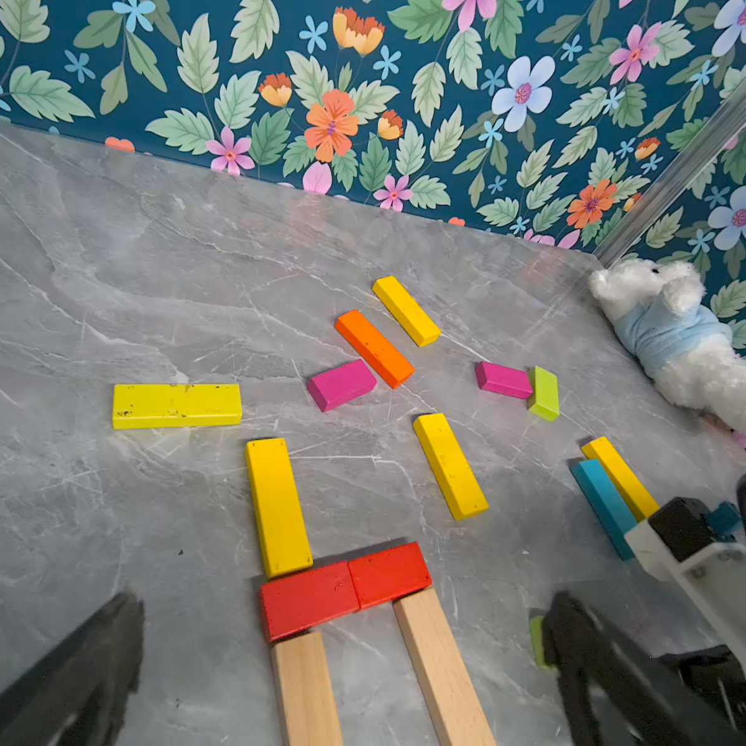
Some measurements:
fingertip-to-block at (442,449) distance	289mm
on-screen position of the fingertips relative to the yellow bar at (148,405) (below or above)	Below
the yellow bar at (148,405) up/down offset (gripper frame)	Down by 67mm
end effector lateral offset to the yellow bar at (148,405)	Left by 149mm
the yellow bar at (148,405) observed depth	302mm
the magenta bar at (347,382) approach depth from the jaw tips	275mm
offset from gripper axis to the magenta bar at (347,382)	Left by 7mm and down by 89mm
